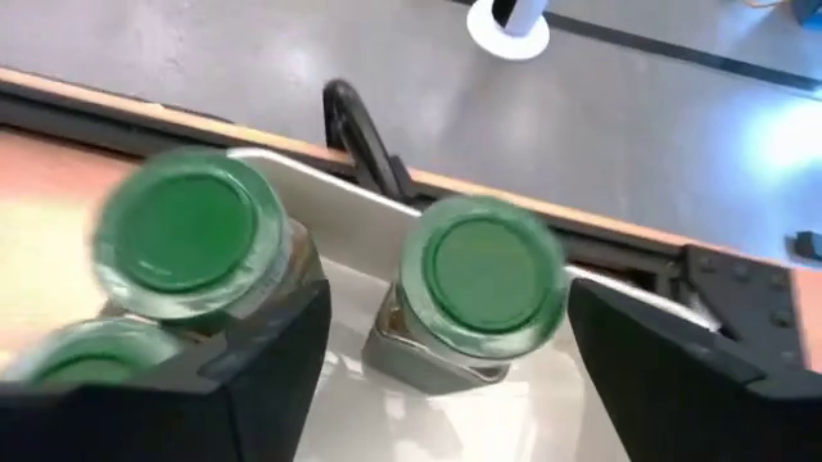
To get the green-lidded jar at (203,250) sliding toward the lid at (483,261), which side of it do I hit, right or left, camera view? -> Left
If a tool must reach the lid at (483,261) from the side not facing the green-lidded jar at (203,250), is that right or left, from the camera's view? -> Right
